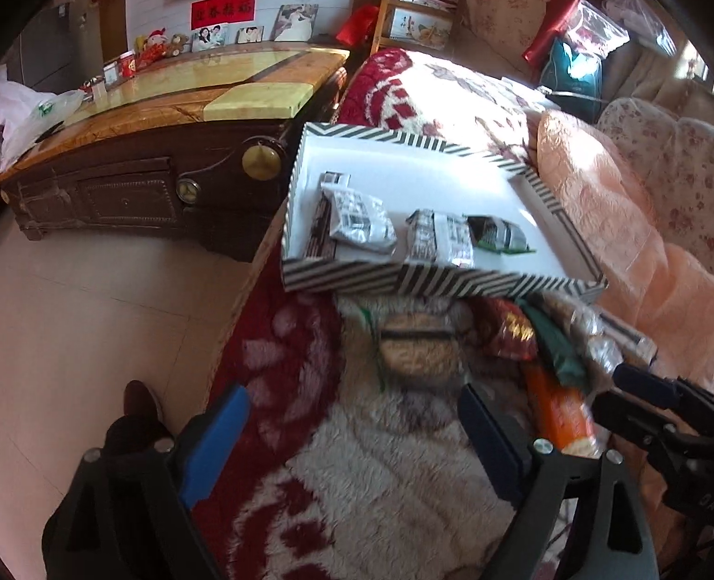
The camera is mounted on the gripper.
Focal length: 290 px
Relative to the red-and-cream plush blanket at pixel (380,494), the spot at pixel (545,151) is further back by 197 millimeters.
The image puts the spot at pixel (447,121) at a depth of 350 millimeters.
How much farther the spot at pixel (496,238) is than the spot at pixel (332,523) from the camera: 110 millimeters.
Between the spot at pixel (460,198) and the spot at pixel (533,287), the one lying at greater depth is the spot at pixel (460,198).
The Euclidean distance from the red-and-cream plush blanket at pixel (380,494) to the spot at pixel (194,287) measures 685 millimeters.
Seen from the camera, the spot at pixel (194,287) lies at a depth of 651 millimeters.
A straight line from the spot at pixel (496,238) to the spot at pixel (533,287) would be 54 millimeters long.
